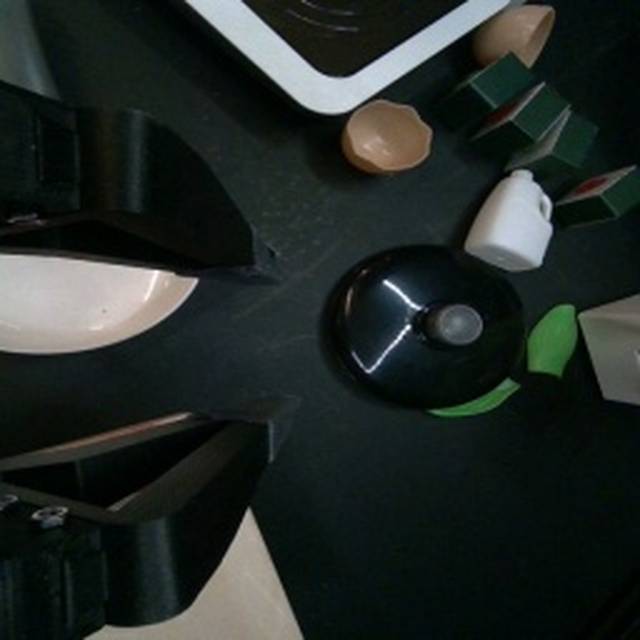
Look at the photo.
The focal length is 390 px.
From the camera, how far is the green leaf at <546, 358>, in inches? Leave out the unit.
11.4
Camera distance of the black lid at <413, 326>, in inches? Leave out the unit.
9.8
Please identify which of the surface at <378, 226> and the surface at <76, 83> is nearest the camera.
surface at <76, 83>
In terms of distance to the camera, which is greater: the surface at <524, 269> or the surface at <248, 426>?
surface at <524, 269>
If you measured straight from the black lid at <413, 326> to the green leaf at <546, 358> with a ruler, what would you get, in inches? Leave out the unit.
3.7
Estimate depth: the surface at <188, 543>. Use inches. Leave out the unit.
3.0
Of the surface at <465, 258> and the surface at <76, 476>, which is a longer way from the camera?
surface at <465, 258>
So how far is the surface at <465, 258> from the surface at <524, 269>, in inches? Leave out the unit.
1.3
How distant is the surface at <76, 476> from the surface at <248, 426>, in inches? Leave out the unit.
1.4
